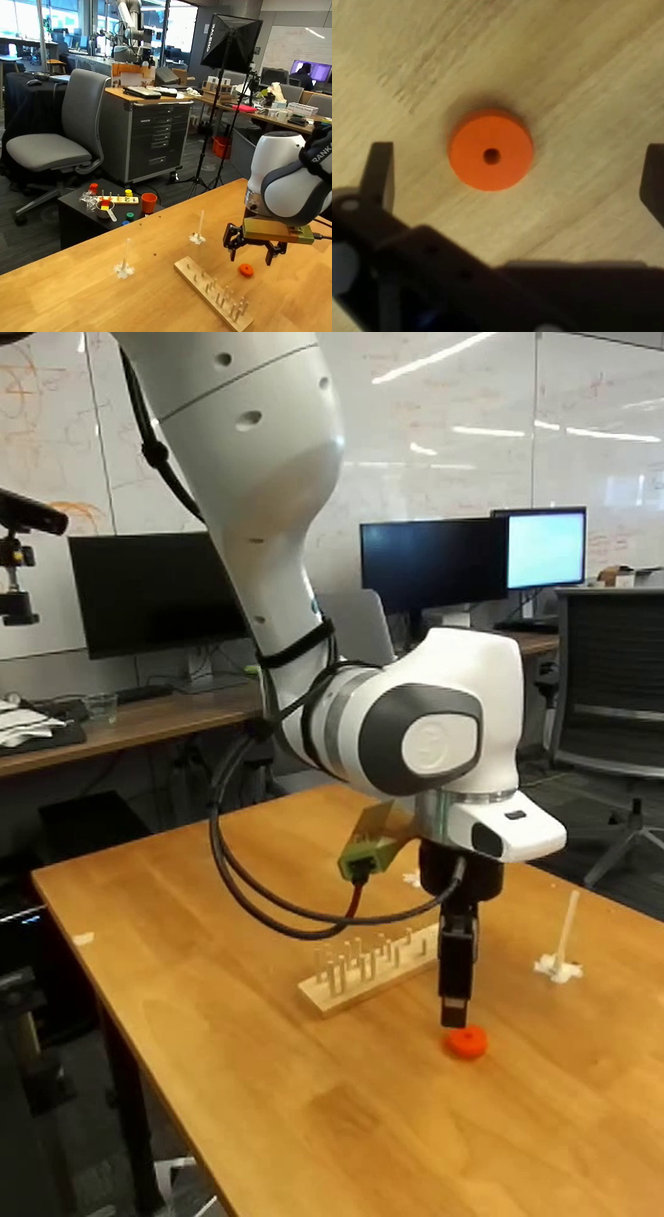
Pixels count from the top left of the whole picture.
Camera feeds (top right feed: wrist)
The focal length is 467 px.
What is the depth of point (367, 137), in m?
0.213
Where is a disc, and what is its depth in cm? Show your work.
Location: (476, 156)
Opposite edges: (447, 149), (533, 149)
Size in pixels = 533 − 447 = 86 px
Real size ≈ 3.6 cm
Distance from the camera = focal length × real size ÷ size in pixels = 467 × 3.6 ÷ 86 = 19.5 cm
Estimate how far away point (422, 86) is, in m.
0.204
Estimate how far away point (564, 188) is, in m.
0.214
